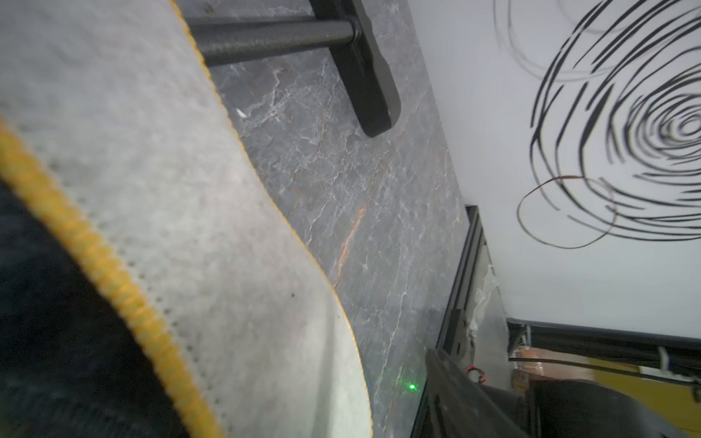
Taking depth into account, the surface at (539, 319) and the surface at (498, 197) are 0.274 meters apart.
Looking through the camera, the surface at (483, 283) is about 0.391 meters away.
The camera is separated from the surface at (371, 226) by 0.188 meters.
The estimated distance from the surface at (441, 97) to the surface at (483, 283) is 0.281 meters.
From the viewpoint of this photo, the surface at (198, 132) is 0.067 meters away.
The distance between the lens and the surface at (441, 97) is 0.375 meters.
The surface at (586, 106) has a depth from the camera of 0.305 meters.
